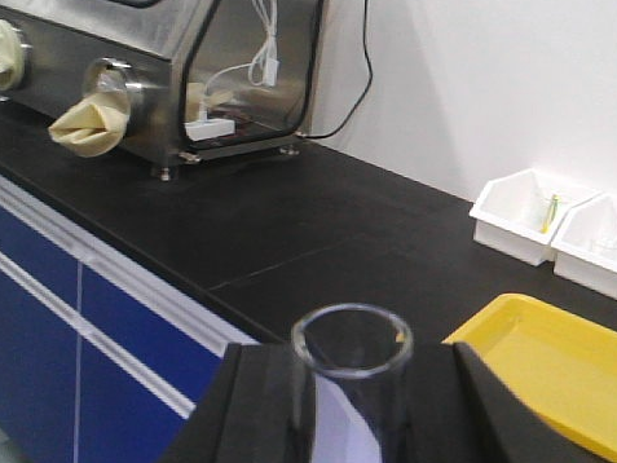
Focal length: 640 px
Q1. What's the camera's distance to the point at 549,44? Give it in feet.
A1. 4.1 ft.

Q2. How far does the camera sit from the point at 83,176? Give it in feet.
A2. That's 4.1 ft.

Q3. Is the point at 523,139 set back farther from the camera than the point at 142,312? Write 1 for yes and 0 for no.
A3. 1

Q4. Which sits in front relative to the camera, the point at 136,221 or the point at 277,54?
A4. The point at 136,221 is nearer.

Q5. How far does the point at 260,281 lie from the point of view of this shot? Give it in feet.
A5. Roughly 3.1 ft from the viewpoint.

